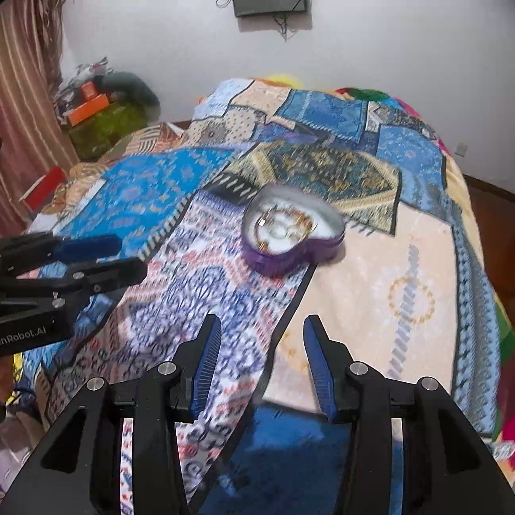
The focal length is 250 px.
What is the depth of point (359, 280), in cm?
22.1
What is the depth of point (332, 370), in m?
0.077
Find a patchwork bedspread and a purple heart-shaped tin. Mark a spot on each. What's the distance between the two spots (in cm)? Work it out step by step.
Patchwork bedspread: at (409, 297), depth: about 20.5 cm
Purple heart-shaped tin: at (323, 242), depth: about 21.3 cm
Gap in the image plane: about 10.4 cm
Depth gap = 21.3 - 20.5 = 0.8 cm
Straight-line distance = sqrt(gap in the image plane^2 + depth gap^2) = sqrt(10.4^2 + 0.8^2) = 10.4 cm
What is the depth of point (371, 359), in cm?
17.2
